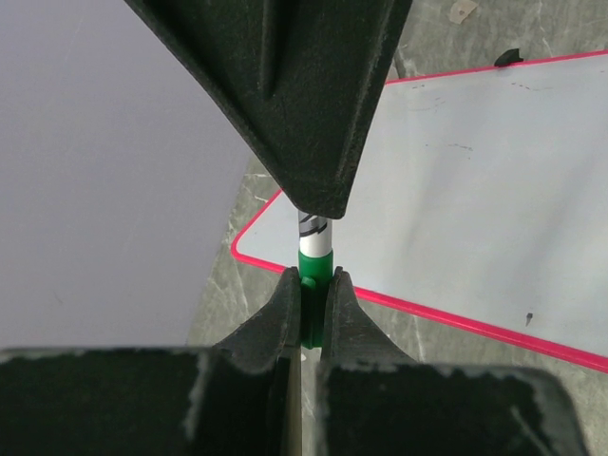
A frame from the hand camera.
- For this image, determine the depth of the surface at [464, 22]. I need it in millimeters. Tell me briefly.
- Roughly 484 mm.
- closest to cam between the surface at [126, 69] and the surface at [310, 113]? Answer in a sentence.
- That would be the surface at [310, 113].
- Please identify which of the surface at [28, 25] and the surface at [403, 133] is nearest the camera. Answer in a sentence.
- That's the surface at [403, 133].
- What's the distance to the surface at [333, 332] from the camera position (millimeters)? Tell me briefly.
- 88 mm.
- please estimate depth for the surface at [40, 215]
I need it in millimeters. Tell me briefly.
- About 566 mm from the camera.
